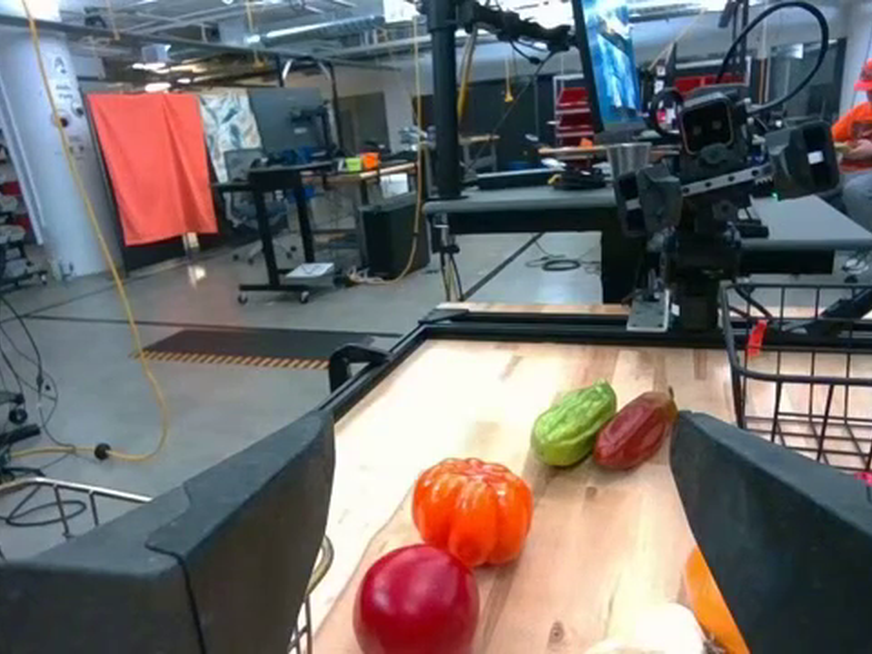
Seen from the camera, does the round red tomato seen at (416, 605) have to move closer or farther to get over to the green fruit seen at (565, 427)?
farther
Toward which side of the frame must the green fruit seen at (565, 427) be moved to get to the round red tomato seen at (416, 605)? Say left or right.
left
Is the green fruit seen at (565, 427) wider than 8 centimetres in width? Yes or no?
No.
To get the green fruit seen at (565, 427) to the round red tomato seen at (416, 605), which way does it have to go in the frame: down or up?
down
